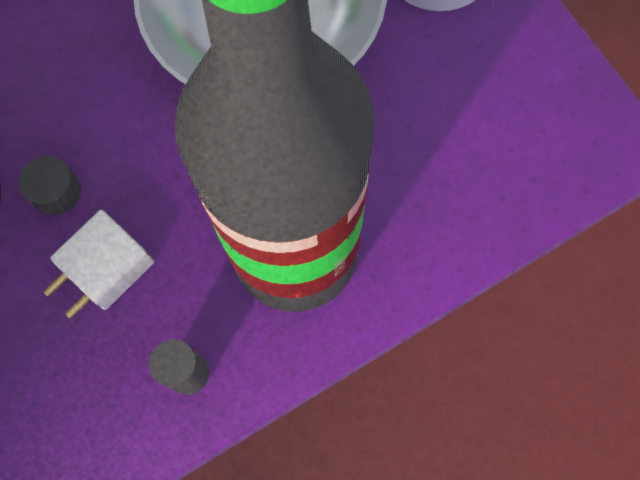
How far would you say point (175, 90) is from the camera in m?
0.511

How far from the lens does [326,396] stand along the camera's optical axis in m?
1.191

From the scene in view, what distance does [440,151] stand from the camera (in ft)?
1.631

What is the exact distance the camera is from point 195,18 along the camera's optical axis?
52.0 centimetres

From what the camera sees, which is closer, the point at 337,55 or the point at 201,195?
the point at 337,55

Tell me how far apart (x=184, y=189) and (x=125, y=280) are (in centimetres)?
7.0

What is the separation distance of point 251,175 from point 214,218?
6.3 cm

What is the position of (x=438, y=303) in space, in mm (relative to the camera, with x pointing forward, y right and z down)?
(471, 70, 38)

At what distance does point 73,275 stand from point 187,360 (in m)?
0.091

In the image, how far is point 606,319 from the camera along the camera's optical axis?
121.8 cm

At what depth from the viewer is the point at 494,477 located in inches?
45.53

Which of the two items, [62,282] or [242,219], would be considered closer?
[242,219]

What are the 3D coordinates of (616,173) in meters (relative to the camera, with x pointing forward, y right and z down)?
(0.492, 0.183, -0.041)

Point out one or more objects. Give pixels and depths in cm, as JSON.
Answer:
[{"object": "charger", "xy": [99, 262], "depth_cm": 45.3}]

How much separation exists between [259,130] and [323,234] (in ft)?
0.268

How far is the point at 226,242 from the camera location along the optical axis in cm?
36.6

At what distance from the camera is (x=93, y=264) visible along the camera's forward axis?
0.453 m

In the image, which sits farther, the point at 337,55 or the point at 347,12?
the point at 347,12
